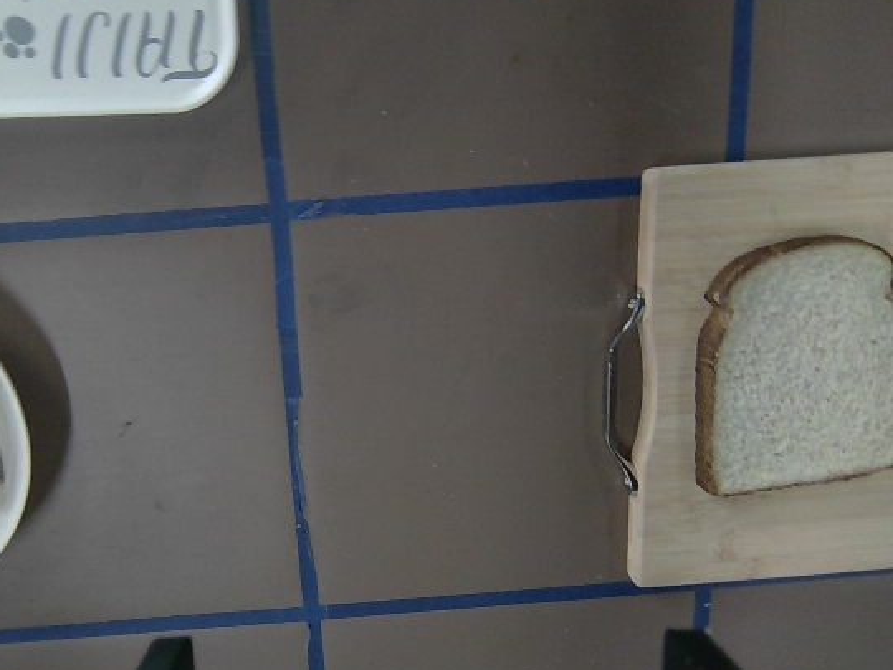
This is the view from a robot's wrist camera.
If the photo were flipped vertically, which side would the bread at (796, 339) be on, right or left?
Right.
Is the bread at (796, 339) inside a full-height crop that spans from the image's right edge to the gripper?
Yes.
